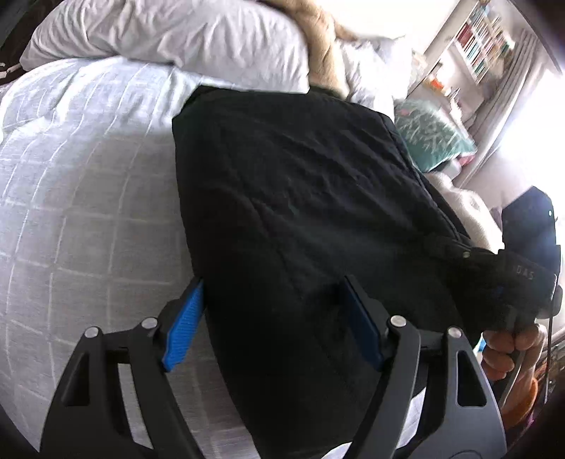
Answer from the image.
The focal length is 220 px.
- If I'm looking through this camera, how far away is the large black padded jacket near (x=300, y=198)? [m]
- 0.137 m.
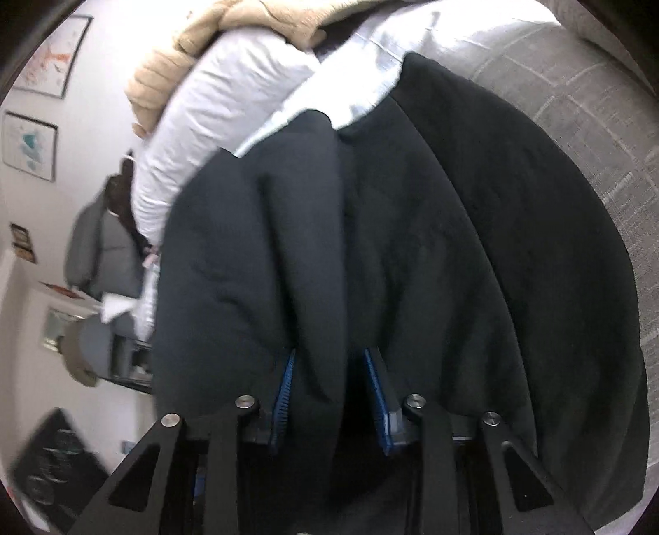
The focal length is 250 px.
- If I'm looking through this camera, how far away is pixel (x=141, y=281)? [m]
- 1.053 m.
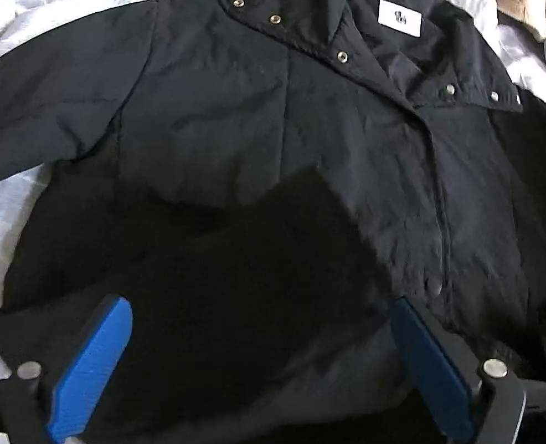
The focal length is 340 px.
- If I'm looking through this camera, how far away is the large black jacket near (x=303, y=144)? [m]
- 0.260 m.
